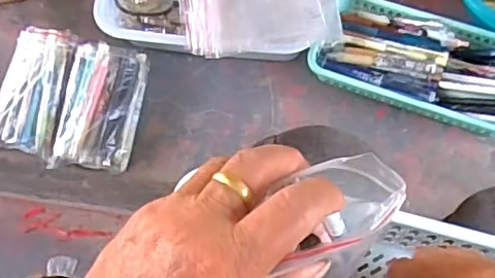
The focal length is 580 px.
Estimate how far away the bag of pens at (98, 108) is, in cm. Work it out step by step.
Opposite edges: (116, 47), (86, 168)
Real span ≈ 15.5 cm
Span in the image = sqrt((116 - 86)^2 + (168 - 47)^2) = 125 px
Distance = focal length * real span / span in the image = 580 * 15.5 / 125 = 71.9 cm
